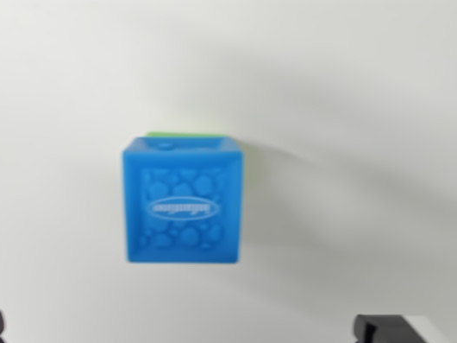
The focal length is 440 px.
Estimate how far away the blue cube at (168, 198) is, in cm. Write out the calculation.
Physical size ~ 5.0 cm
Endpoints: (125, 198), (241, 198)
Size in pixels = 241 - 125 = 116 px
Distance = focal length * physical size / size in pixels = 440 * 5.0 / 116 = 19.0 cm
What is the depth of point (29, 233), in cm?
30.9
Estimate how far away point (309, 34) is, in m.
0.269
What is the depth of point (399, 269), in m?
0.314
